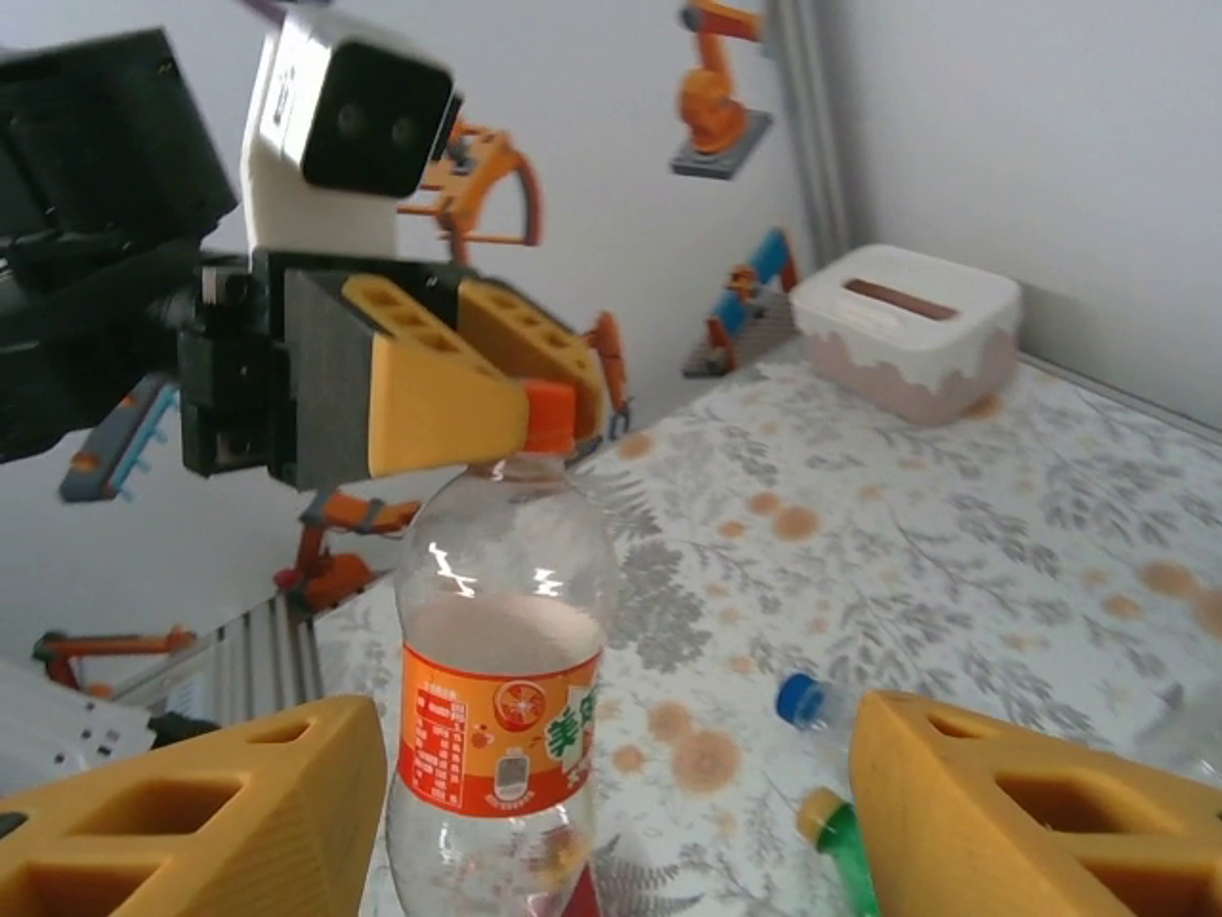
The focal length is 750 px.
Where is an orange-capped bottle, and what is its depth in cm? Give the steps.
Pixel: (499, 667)
Endpoints: (403, 645), (599, 651)
Apparent size = √((599 - 403)² + (651 - 645)²) = 196 px
Actual size ≈ 5.3 cm
Distance = focal length × actual size / apparent size = 750 × 5.3 / 196 = 20.3 cm
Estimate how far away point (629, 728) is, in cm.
54.4
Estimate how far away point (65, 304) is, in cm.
24.6
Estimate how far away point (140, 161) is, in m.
0.240
